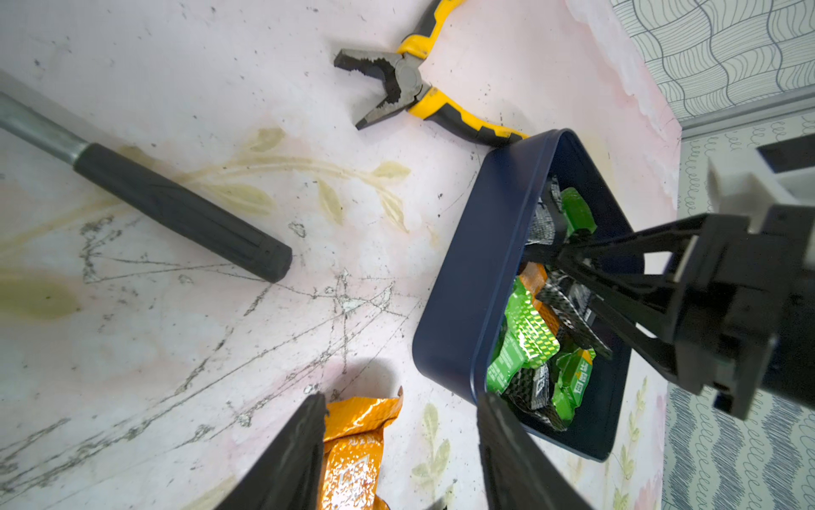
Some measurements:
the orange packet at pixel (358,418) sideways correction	Left by 2.3 centimeters
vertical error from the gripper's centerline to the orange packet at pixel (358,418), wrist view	Down by 5.4 centimeters
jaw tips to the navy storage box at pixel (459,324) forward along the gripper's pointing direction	7.0 centimeters
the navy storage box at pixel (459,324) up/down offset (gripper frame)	Down by 2.7 centimeters
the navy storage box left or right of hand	Right
